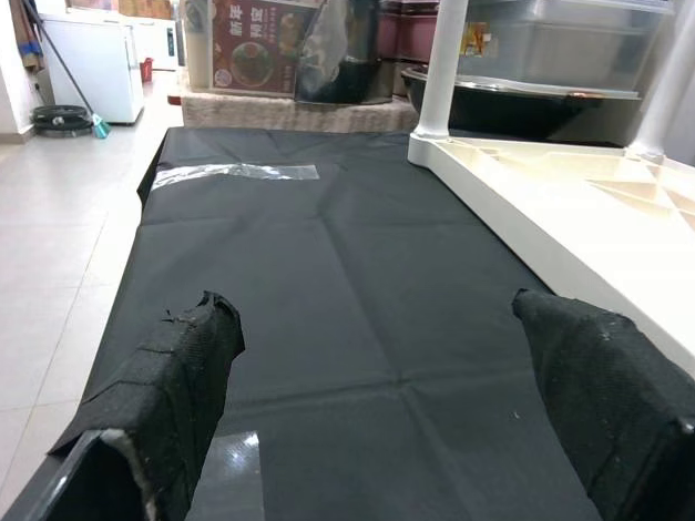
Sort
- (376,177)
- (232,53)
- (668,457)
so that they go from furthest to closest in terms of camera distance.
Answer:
(232,53), (376,177), (668,457)

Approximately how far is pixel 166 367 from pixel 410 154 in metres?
0.562

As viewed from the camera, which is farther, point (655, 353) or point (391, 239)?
point (391, 239)

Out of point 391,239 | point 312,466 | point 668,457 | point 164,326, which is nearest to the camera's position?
point 668,457

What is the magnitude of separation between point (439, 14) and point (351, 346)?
1.526 ft

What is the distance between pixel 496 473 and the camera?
0.612ft

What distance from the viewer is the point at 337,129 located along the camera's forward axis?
1.061 m

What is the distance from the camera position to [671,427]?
0.060 meters

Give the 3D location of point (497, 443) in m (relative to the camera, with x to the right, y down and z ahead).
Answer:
(0.066, 0.081, 0.200)

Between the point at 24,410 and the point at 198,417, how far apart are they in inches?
47.99

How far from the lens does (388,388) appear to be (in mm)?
226

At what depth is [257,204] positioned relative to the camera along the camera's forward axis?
424mm

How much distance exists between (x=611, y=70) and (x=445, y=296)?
0.706 m

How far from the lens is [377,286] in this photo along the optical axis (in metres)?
0.313

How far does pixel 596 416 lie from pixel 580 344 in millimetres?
12

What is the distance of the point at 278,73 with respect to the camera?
1.006 m

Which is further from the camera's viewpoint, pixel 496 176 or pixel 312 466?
pixel 496 176

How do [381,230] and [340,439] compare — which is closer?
[340,439]

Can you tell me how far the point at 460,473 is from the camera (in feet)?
0.608

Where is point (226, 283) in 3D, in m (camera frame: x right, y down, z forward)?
(-0.079, 0.015, 0.301)

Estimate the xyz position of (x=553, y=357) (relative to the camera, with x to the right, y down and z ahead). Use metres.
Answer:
(0.040, 0.019, 0.089)

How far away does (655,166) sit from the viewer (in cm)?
58.8

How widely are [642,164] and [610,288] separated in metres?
0.426
